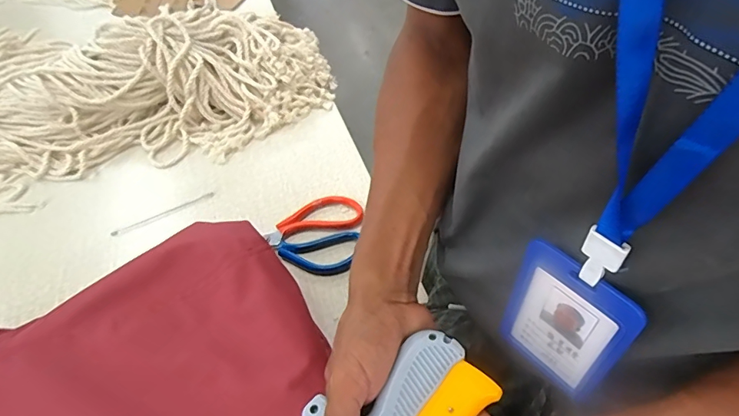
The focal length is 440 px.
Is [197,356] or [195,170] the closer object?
[197,356]

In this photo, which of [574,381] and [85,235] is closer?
[574,381]

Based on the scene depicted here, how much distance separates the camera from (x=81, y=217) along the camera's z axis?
0.625 metres

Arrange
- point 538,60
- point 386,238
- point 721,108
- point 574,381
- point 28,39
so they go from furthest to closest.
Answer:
point 28,39 → point 386,238 → point 574,381 → point 538,60 → point 721,108

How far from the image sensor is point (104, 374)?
342 mm

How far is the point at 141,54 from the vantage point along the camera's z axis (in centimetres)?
64.5

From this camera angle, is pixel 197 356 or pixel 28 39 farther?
pixel 28 39

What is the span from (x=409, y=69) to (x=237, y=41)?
0.436 meters

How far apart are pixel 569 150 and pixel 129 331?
0.346 metres

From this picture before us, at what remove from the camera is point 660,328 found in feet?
0.709

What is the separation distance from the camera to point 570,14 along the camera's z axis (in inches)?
6.18

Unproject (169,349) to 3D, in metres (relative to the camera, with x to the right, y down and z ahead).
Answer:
(-0.151, 0.107, 0.348)

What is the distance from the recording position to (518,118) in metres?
0.209

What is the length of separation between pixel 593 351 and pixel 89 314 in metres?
0.369

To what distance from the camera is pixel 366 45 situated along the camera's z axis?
2.259 metres

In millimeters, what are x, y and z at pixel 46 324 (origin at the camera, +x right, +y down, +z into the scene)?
(-258, 93, 377)

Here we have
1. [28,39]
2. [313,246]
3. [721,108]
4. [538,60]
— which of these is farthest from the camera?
[28,39]

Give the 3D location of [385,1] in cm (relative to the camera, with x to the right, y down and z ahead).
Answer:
(8.7, -107.1, 224.4)

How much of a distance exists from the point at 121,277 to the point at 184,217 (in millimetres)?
222

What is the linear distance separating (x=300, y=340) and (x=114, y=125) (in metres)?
0.545

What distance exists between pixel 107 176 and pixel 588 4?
2.263 feet

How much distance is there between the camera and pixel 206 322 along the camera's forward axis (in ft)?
1.168

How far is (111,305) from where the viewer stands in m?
0.368
